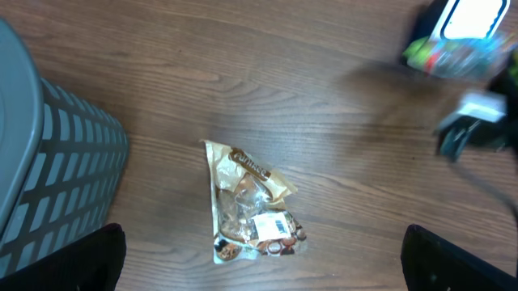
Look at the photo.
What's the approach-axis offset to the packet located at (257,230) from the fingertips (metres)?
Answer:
Approximately 0.248m.
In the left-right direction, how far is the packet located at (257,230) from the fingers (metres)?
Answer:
Left by 0.004m.
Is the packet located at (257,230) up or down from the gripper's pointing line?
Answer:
Down.
